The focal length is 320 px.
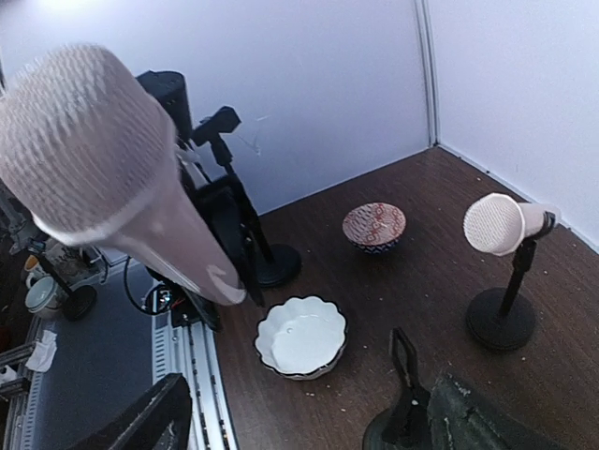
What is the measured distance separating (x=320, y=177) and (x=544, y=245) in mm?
573

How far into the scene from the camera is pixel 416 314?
1.526ft

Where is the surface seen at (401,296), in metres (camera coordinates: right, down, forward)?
(0.160, 0.122, 0.499)

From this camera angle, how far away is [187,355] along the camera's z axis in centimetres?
49.5

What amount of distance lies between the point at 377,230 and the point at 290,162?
0.305 meters

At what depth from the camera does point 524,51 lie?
46.5 centimetres

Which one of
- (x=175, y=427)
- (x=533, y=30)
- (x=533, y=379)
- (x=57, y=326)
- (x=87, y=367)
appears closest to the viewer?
(x=175, y=427)

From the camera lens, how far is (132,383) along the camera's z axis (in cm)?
46.0

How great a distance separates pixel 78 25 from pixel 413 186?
0.838 meters

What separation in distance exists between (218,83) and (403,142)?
540 mm

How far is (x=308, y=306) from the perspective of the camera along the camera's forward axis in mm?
492

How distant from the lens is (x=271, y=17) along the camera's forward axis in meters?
0.593

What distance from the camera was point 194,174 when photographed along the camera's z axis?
26.5cm

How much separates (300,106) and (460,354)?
24.46 inches

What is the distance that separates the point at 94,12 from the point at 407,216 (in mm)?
790

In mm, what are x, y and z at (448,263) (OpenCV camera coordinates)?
(258, 74, 525)

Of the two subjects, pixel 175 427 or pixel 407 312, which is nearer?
pixel 175 427

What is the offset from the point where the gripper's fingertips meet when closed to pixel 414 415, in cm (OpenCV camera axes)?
(6.6, 6.5, 7.1)

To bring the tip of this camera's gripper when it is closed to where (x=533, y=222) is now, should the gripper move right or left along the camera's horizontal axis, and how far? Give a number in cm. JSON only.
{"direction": "right", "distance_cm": 21.5}

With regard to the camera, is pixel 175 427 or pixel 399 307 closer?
pixel 175 427

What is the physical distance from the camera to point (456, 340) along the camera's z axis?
409 mm

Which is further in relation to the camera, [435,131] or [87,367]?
[435,131]

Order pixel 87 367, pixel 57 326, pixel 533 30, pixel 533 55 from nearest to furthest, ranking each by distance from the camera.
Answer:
pixel 533 30 → pixel 533 55 → pixel 87 367 → pixel 57 326

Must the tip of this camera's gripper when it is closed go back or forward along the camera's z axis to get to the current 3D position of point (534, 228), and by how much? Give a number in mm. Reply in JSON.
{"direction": "forward", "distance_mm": 161}

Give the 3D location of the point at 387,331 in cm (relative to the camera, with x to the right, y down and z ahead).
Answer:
(12.8, 16.6, 45.6)

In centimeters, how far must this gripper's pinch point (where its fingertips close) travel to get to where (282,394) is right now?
37.6

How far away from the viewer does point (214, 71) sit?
62.0cm
